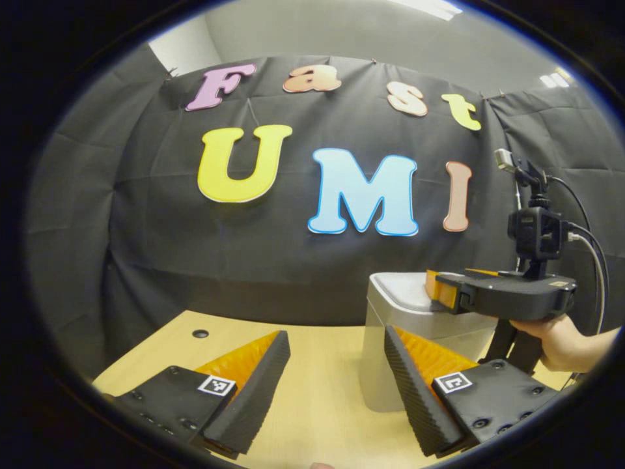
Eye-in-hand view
1. Work out how far the spot at pixel (218, 236) is from the camera's viewpoint. Use centimeters. Reply in plain English.
Its depth is about 69.0 centimetres.
2. Tell me how far into the scene the spot at pixel (280, 139) sits, measured from the camera. Use centimeters. Reply in plain English.
About 67.4 centimetres from the camera.
3. Check: the spot at pixel (344, 261) nearer than 160 centimetres to camera?
Yes
4. The spot at pixel (400, 152): more than 200 centimetres from the lens or not?
No
5. Any idea how far the spot at pixel (218, 236) is from the spot at pixel (269, 164)? Use centimeters. Reply in plain English.
33.8 centimetres
6. Depth of the spot at pixel (269, 164) from the viewer? Use centimeters. Reply in plain English.
The spot at pixel (269, 164) sits about 67.9 centimetres away.
